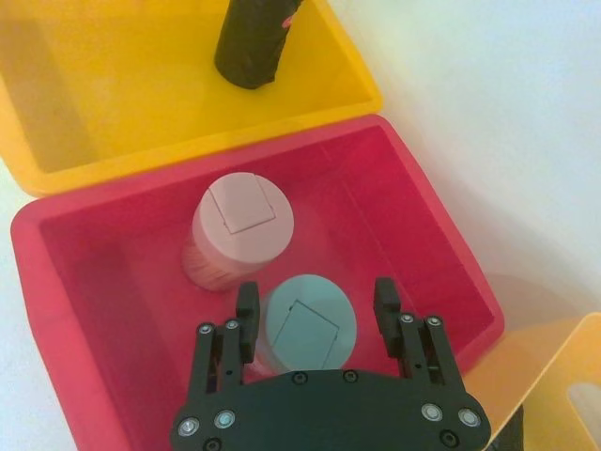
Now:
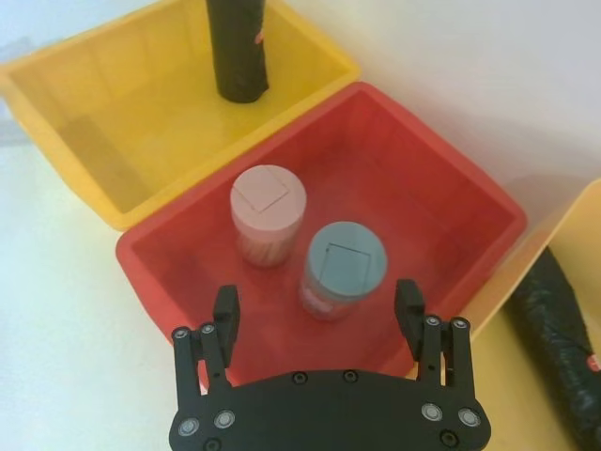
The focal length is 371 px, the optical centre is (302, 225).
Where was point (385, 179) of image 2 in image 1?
[365, 228]
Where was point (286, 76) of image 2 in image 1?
[297, 77]
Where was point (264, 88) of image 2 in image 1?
[269, 79]
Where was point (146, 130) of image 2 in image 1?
[112, 72]
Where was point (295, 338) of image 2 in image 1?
hidden
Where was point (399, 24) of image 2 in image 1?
[436, 73]
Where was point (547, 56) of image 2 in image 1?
[578, 169]
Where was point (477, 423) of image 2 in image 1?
on the gripper
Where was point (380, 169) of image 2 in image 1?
[364, 215]
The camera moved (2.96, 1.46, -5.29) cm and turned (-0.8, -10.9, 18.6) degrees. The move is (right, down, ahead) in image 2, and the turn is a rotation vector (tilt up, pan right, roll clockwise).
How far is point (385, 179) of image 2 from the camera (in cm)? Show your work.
Match in image 1: (365, 228)
Lens distortion: small
With the camera's turn undone = (365, 228) rotated by (0.8, 10.9, -18.6) degrees = (436, 190)
Shift in x = 436 - 385 = 51 px
Pixels from centre = 436 - 302 = 134 px
Depth = (focal length * move right - pixels from centre * move ahead) / shift = (371 * 2.96 - 134 * (-5.29)) / 51 = (1098.16 - (-708.86)) / 51 = 1807.02 / 51 = 35.4 cm
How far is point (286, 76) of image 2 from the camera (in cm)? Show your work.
Match in image 1: (297, 77)
Lens distortion: small
With the camera's turn undone = (297, 77) rotated by (0.8, 10.9, -18.6) degrees = (318, 69)
Shift in x = 318 - 286 = 32 px
Pixels from centre = 318 - 302 = 16 px
Depth = (focal length * move right - pixels from centre * move ahead) / shift = (371 * 2.96 - 16 * (-5.29)) / 32 = (1098.16 - (-84.64)) / 32 = 1182.8 / 32 = 37.0 cm
